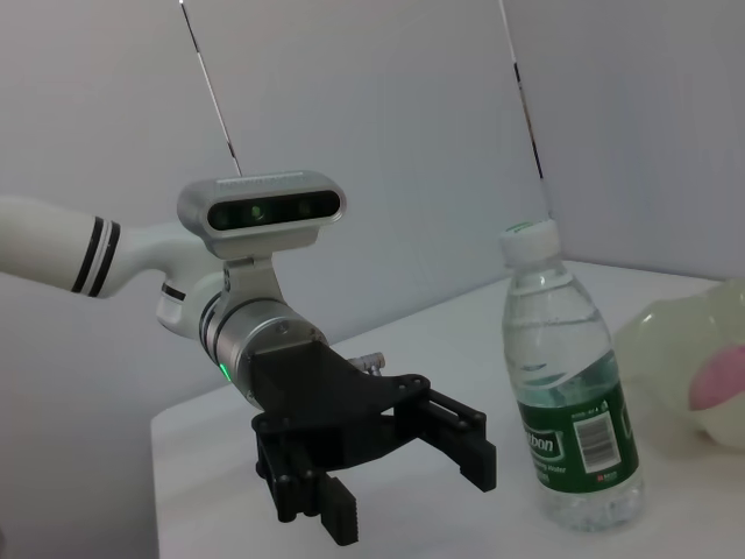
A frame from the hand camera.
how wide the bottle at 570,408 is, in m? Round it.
~0.06 meters.
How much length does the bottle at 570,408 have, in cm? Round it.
~18 centimeters.
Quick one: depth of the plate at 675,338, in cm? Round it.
~54 centimeters.
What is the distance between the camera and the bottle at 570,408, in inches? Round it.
~15 inches.
